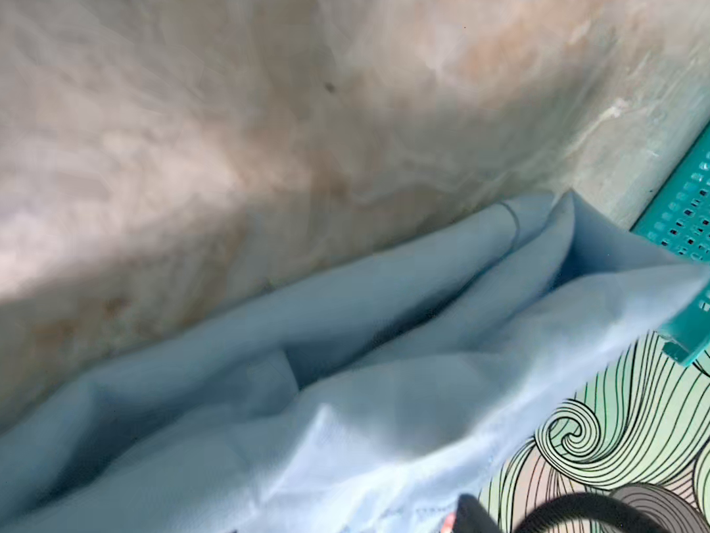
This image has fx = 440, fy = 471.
Compared with the point at (243, 272), is the point at (579, 85) closer to the camera? Answer: nope
Measure the point at (579, 85) to the point at (652, 500), straight line. Roughly is fine. Tell me briefly. Answer: Looks like 31 inches.
Which of the point at (225, 181) and the point at (652, 500) is at the greater distance from the camera? Tell me briefly. Answer: The point at (652, 500).
Tell me if the point at (563, 125) is nearer to the camera than 3 inches. Answer: nope
For this image, determine the depth of the point at (539, 222). Roughly is fine. Tell me briefly. Answer: I'd say 6 inches.
